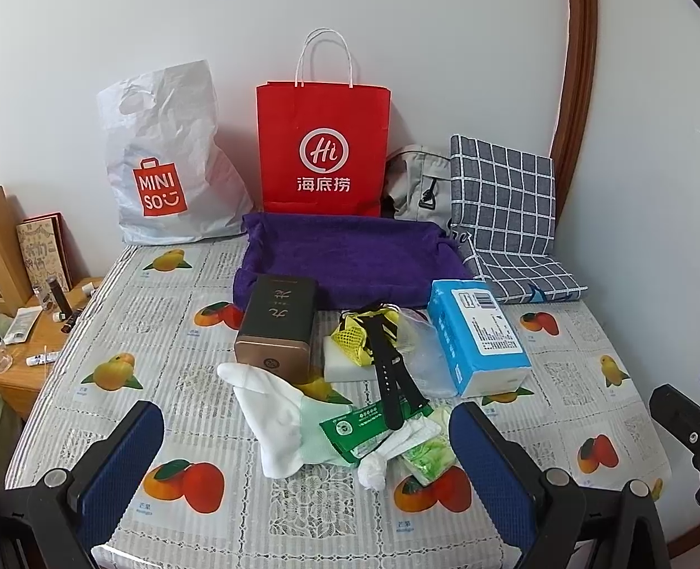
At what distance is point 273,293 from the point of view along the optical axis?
40.2cm

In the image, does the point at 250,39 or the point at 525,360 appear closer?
the point at 525,360

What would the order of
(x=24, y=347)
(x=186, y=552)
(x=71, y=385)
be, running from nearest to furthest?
1. (x=186, y=552)
2. (x=71, y=385)
3. (x=24, y=347)

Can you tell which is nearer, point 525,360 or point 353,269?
point 525,360

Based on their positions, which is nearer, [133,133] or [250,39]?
[133,133]

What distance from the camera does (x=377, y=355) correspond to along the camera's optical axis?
36.7cm

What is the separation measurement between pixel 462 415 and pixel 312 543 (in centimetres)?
23.5

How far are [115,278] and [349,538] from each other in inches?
20.68

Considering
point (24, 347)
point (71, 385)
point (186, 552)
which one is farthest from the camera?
point (24, 347)

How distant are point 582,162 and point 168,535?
40.75 inches

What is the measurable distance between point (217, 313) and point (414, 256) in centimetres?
34.7

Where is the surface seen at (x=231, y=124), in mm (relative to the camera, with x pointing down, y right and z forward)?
(-333, -233, 618)

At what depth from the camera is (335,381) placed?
0.38m

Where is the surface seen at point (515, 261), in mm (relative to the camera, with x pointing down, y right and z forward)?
(-48, 328, 619)

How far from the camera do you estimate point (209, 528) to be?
22.9cm

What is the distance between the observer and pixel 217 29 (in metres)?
0.49

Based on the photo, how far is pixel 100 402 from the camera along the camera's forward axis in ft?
1.00

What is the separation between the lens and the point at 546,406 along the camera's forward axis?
378 mm

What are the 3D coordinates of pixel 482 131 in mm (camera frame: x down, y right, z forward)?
(-357, 317, 701)

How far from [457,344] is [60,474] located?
0.39 meters

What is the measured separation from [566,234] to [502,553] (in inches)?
30.89

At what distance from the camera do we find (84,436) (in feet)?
0.87

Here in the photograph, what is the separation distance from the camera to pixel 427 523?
26.1cm
